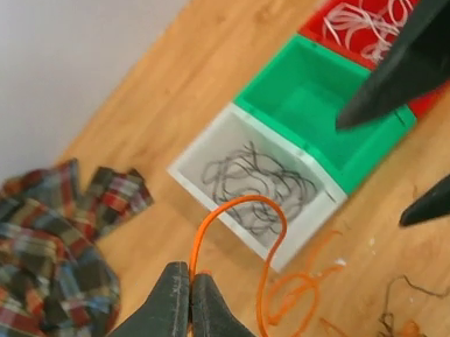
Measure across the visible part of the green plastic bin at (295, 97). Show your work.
Actual span ≈ 18.3 cm
Opposite edges: (271, 62), (385, 154)
Span in the image = √((385 - 271)² + (154 - 62)²) = 146 px
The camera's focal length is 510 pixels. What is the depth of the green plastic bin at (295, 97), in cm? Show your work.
Distance = focal length · actual span / span in the image = 510 · 18.3 / 146 = 63.9 cm
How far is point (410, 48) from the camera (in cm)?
21.9
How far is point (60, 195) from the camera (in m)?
0.781
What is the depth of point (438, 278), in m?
0.537
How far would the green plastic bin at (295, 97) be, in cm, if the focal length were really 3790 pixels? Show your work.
Distance = focal length · actual span / span in the image = 3790 · 18.3 / 146 = 475.0 cm
